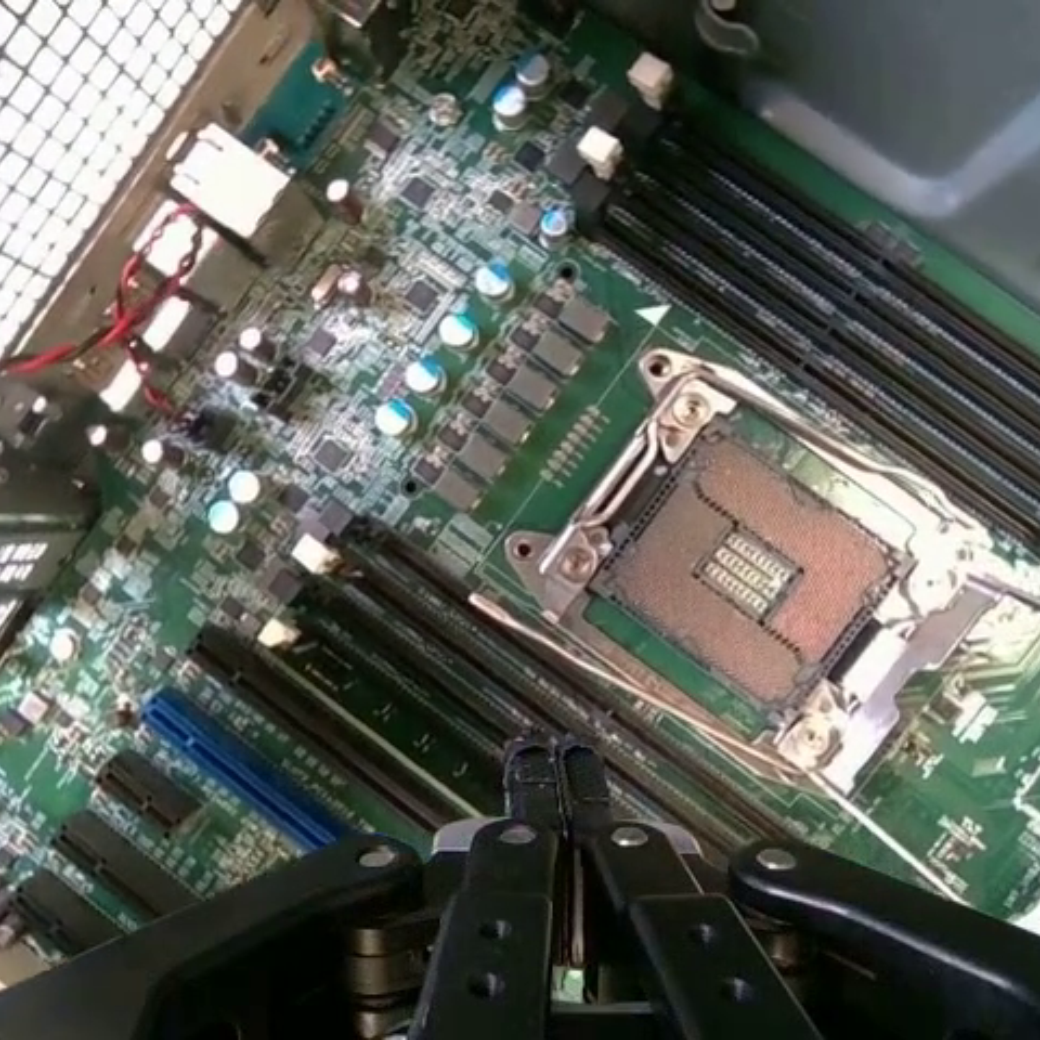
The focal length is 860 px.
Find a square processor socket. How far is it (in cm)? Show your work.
Location: (739, 564)
Endpoints: (650, 500), (846, 646)
Size in pixels = √((846 − 650)² + (646 − 500)²) = 244 px
True size ≈ 5.8 cm
Depth = focal length × true size / size in pixels = 860 × 5.8 / 244 = 20.4 cm
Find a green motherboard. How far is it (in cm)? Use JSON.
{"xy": [1019, 748], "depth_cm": 20.3}
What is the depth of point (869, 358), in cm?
20.2
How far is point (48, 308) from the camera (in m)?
0.187
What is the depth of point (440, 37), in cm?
21.6
